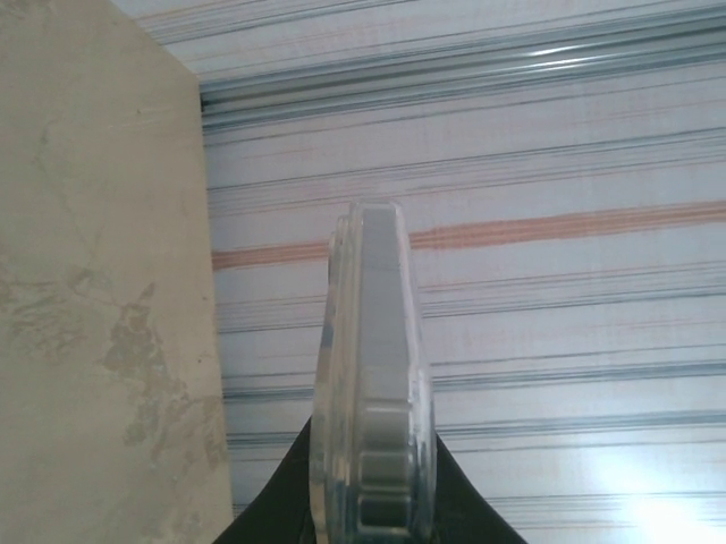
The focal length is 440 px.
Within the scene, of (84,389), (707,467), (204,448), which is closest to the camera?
(84,389)

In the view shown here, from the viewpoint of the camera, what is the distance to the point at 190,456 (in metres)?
0.555

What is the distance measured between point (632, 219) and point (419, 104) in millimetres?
364

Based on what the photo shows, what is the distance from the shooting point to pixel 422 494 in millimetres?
67

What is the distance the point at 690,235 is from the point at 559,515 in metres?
0.461

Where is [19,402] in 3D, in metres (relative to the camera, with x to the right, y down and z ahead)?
(-0.255, 0.101, 0.329)

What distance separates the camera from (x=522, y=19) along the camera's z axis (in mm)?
578

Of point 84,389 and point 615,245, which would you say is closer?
point 84,389

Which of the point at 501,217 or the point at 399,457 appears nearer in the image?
the point at 399,457

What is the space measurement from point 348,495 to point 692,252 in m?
0.759

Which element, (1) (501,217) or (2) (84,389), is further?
(1) (501,217)

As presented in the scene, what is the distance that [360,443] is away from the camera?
6.7 centimetres

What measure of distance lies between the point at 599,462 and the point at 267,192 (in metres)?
0.662

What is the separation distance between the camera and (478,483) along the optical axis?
680 millimetres

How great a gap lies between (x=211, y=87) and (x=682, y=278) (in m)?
0.767

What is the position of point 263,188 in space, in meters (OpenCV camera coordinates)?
(-0.154, -0.131, 0.721)

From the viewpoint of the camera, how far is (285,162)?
0.717 metres

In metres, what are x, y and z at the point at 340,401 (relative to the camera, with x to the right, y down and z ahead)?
(-0.003, 0.021, 0.071)

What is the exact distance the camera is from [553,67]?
2.149ft

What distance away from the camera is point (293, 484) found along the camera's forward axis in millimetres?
70

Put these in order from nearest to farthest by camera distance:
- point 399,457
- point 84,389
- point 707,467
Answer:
point 399,457 → point 84,389 → point 707,467

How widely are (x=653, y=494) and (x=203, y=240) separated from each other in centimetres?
76.1

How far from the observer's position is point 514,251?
0.673m
